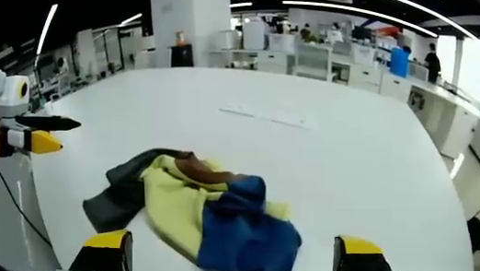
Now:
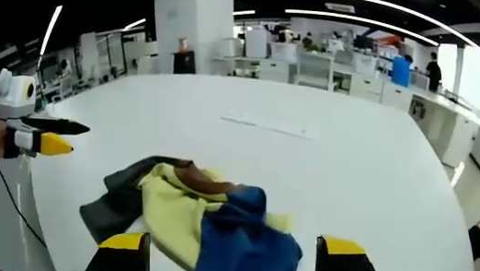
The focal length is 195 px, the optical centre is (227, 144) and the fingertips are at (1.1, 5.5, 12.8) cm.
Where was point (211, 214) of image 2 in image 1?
[212, 203]
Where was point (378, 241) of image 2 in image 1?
[377, 231]
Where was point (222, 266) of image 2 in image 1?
[223, 254]
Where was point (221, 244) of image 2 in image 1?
[222, 232]
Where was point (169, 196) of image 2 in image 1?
[171, 187]
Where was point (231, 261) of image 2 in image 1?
[231, 249]
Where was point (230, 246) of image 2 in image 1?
[230, 234]
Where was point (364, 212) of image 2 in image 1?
[363, 201]
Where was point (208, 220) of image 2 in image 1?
[209, 210]
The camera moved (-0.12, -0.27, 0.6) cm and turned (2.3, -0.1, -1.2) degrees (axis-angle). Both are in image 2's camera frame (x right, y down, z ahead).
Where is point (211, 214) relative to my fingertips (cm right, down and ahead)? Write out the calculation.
Same point in image 1: (212, 203)
Lens distortion: small
With the camera's turn undone = (212, 203) rotated by (-2.3, 0.1, 1.2) degrees = (211, 211)
Disparity in y = 211 - 214 = -3 px, too small to triangulate
Estimated depth ≈ 23.3 cm
Right of the camera ≈ -2.0 cm
Down from the camera ≈ 8.7 cm
Offset = (right, down, depth) - fingertips = (-2.0, 8.7, 23.3) - (1.1, 5.5, 12.8) = (-3.1, 3.2, 10.5) cm
Would closing now pinch that exact spot? no
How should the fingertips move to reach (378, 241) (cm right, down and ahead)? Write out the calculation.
Same point in image 1: (377, 231)
Lens distortion: too large to triangulate
Estimated depth ≈ 18.5 cm
Right of the camera ≈ 21.0 cm
Down from the camera ≈ 13.6 cm
Offset = (right, down, depth) - fingertips = (21.0, 13.6, 18.5) - (1.1, 5.5, 12.8) = (19.9, 8.1, 5.7) cm
Would closing now pinch that exact spot? no
